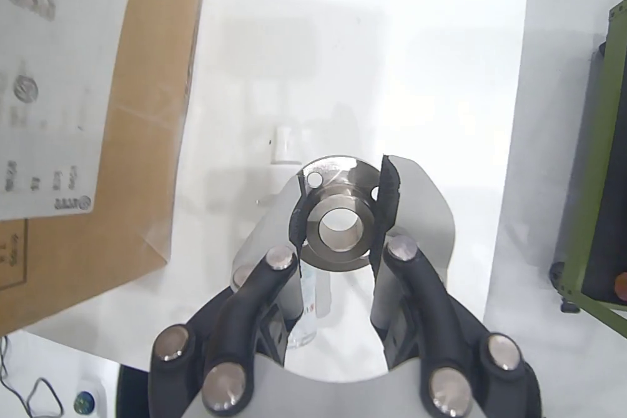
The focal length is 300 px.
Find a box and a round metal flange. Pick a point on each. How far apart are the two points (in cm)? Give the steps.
Box: pixel (18, 271), depth ≈ 12.7 cm
Round metal flange: pixel (337, 182), depth ≈ 12.3 cm
Gap in the image plane ≈ 15.1 cm
Depth gap = 12.7 − 12.3 = 0.4 cm
Distance = √(gap in the image plane² + depth gap²) = √(15.1² + 0.4²) = 15.1 cm
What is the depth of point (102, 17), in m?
0.146
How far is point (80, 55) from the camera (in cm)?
13.9
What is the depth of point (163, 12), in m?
0.188
